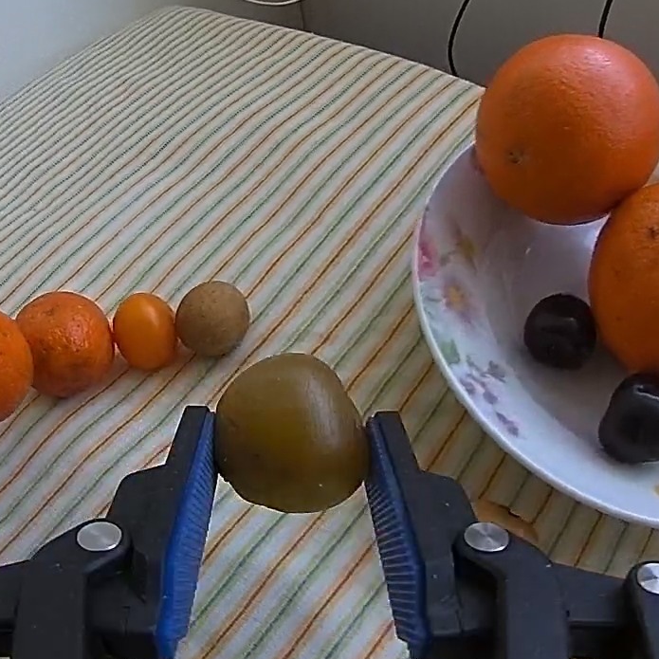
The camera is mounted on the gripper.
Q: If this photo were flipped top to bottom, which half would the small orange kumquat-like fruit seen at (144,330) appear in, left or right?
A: Left
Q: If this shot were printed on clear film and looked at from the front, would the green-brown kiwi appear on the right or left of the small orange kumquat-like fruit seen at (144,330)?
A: Right
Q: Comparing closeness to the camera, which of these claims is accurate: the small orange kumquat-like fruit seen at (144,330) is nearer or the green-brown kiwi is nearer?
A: The green-brown kiwi is nearer
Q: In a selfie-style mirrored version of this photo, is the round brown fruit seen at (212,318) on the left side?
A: No
